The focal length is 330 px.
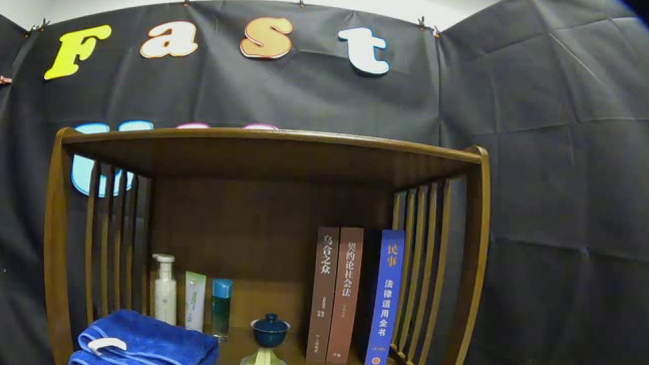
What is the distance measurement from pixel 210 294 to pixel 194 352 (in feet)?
0.81

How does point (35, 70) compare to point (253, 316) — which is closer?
point (253, 316)

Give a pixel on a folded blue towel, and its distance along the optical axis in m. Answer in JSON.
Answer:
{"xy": [142, 349], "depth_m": 0.331}

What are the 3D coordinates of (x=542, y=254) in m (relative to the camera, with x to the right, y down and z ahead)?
(0.600, 0.171, 0.728)

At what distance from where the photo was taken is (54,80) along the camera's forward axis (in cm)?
97.7

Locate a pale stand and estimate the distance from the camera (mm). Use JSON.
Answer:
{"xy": [265, 359], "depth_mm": 371}

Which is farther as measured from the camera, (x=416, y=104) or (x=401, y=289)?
(x=416, y=104)

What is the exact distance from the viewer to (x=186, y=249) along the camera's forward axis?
644mm

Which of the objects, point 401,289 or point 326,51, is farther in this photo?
point 326,51

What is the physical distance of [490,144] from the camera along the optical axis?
1007 mm

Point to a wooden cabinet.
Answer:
(268,168)

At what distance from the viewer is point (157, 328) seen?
1.325 ft

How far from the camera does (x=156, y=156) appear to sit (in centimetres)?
45.1

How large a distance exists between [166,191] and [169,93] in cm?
60.7

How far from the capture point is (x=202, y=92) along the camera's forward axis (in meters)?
1.09

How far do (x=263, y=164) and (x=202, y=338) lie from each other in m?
0.32

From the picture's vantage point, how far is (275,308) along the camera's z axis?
643mm

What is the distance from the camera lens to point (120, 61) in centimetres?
105.7

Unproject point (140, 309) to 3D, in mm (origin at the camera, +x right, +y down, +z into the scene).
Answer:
(-379, 292, 555)

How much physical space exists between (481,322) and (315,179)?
0.72m
